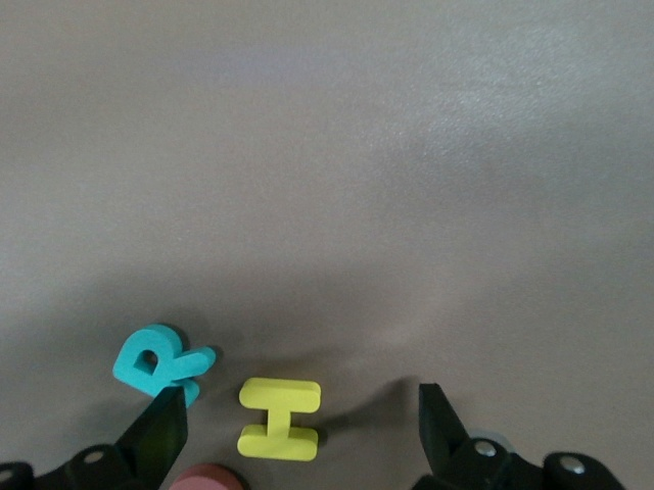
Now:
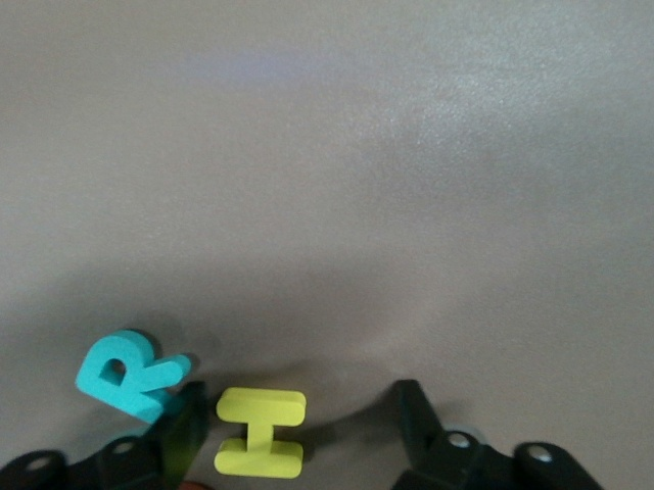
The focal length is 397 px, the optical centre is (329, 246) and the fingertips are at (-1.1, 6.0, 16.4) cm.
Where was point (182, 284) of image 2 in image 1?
[208, 282]
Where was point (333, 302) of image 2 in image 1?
[346, 299]
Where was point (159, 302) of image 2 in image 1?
[188, 299]
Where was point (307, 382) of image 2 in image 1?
[322, 372]
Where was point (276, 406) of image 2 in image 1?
[293, 395]
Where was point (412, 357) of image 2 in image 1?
[418, 351]
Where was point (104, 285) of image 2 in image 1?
[138, 283]
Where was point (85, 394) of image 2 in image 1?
[121, 382]
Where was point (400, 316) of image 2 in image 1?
[407, 313]
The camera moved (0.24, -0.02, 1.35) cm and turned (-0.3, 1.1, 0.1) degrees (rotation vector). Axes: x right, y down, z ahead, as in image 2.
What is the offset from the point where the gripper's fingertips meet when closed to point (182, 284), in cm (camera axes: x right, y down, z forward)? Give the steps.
Match in image 1: (208, 282)
Lens distortion: small
Corrected for the turn = (208, 282) rotated by (0.3, -1.1, -0.1) degrees = (200, 280)
Disparity in x = 200 - 182 = 18 px
Pixels from centre = 200 - 329 = -129 px
Depth = (focal length × move right - pixels from centre × move ahead) / disparity = (397 × 0.24 - (-129) × 1.35) / 18 = (95.28 - (-174.15)) / 18 = 269.43 / 18 = 15.0 cm
Right of the camera = (x - centre x) × depth / focal length = (182 - 329) × 15.0 / 397 = -5.6 cm
Down from the camera = (y - centre y) × depth / focal length = (284 - 246) × 15.0 / 397 = 1.4 cm
From the fingertips = (right, down, depth) - fingertips = (-5.6, 1.4, 15.0) - (-1.1, 6.0, 16.4) = (-4.5, -4.6, -1.4) cm
Between the fingers? no
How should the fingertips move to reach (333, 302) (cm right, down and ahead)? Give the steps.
Match in image 1: (346, 299)
Lens distortion: small
Corrected for the turn = (346, 299) rotated by (0.3, -1.1, -0.1) degrees = (338, 297)
Disparity in x = 338 - 333 = 5 px, too small to triangulate
Depth ≈ 14.5 cm
Right of the camera = (x - centre x) × depth / focal length = (333 - 329) × 14.5 / 397 = 0.1 cm
Down from the camera = (y - centre y) × depth / focal length = (302 - 246) × 14.5 / 397 = 2.0 cm
From the fingertips = (right, down, depth) - fingertips = (0.1, 2.0, 14.5) - (-1.1, 6.0, 16.4) = (1.2, -4.0, -1.9) cm
Between the fingers? no
